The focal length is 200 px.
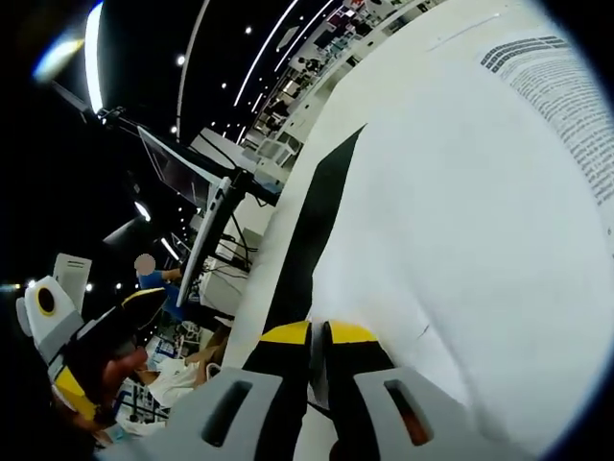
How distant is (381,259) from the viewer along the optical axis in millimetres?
120

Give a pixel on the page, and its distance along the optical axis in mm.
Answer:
(461,211), 82 mm

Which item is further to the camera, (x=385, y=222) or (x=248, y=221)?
(x=248, y=221)

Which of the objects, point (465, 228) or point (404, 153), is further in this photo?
point (404, 153)

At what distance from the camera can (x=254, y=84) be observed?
13.403 ft

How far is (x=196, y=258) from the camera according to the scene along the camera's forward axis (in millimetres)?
324

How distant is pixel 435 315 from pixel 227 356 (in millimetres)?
370

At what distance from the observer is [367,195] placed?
168mm

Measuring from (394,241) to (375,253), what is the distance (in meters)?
0.02

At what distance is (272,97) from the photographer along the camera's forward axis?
4.30 m

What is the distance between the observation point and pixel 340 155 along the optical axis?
0.28 metres

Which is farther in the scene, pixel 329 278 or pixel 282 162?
pixel 282 162

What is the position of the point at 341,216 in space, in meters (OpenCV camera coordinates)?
(0.025, -0.018, 0.191)

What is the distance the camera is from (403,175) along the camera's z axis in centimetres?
13.6

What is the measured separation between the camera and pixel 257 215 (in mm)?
1844

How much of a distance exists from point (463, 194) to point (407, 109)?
14.0 cm

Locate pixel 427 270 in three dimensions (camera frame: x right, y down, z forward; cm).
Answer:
(5.5, 1.7, 8.7)

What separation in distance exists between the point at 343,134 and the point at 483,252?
0.30 meters
